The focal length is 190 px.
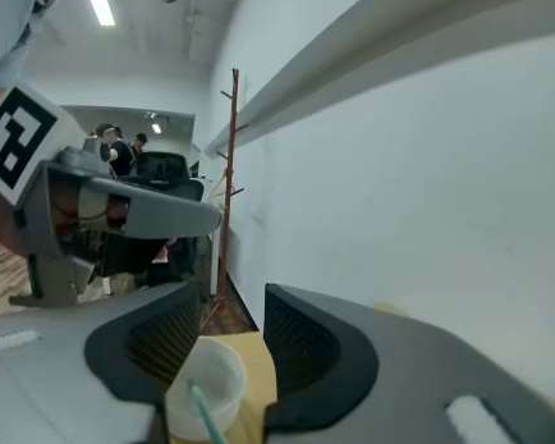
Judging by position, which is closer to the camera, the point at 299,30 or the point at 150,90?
the point at 299,30

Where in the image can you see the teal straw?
(212, 429)

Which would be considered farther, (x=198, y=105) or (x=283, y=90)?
(x=198, y=105)

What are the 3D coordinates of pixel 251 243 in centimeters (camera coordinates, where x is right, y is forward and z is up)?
(-17.4, 131.7, -15.0)

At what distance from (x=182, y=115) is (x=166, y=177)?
2629 mm

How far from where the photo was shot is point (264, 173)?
1138 millimetres

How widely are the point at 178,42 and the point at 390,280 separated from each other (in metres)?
3.964

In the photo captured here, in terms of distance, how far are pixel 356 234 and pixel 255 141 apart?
958 millimetres

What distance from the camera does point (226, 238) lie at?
3.731 feet

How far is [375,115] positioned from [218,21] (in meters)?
2.676

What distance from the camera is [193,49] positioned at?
2.100 meters

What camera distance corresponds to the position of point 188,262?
119.2 centimetres

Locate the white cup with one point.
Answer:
(203,374)

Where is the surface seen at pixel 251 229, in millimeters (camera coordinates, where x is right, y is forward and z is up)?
(-175, 1315, -54)

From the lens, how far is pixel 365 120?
1.694 feet

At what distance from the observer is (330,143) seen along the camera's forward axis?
0.653m

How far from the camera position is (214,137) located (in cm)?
188.2

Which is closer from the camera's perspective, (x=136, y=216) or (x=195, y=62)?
(x=136, y=216)

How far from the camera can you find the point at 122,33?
1.646m
